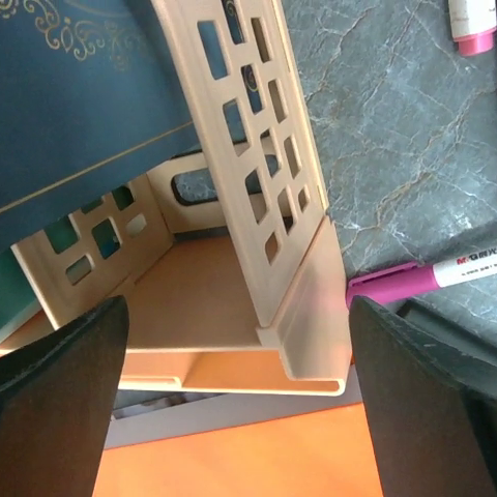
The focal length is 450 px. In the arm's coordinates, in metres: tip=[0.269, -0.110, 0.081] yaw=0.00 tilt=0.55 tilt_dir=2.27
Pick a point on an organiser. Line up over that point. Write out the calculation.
Organiser: at (235, 294)
Going straight down, the gripper lands at: (238, 305)
Error right in the picture: about -0.006 m
Error up in the picture: about -0.004 m
Picture right, in the arm's axes = (cos(yaw), sin(yaw)) = (cos(0.00), sin(0.00)) = (1.000, 0.000)
Picture up, in the arm's axes = (-sin(yaw), cos(yaw)) = (0.000, 1.000)
Move = error right * picture right + error up * picture up = -0.006 * (1.000, 0.000) + (-0.004) * (0.000, 1.000) = (-0.006, -0.004) m
Target = tip + move = (0.269, -0.110) + (-0.006, -0.004) = (0.263, -0.114) m
Distance to move = sqrt((-0.006)^2 + (-0.004)^2) = 0.007 m
Lined up before the move (within 0.02 m)? 0.007 < 0.02, so yes
